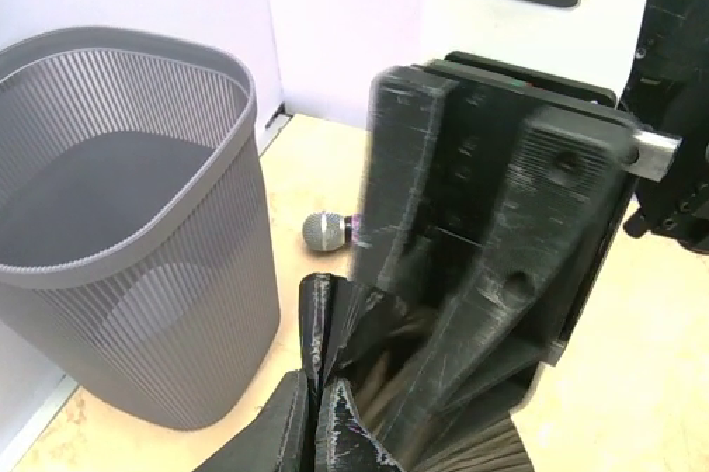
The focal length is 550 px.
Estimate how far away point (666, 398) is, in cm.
56.3
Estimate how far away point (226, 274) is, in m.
0.445
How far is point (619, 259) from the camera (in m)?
0.670
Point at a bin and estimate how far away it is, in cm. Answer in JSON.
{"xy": [79, 181], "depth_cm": 54.4}
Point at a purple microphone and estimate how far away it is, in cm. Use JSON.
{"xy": [329, 231], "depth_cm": 66.0}
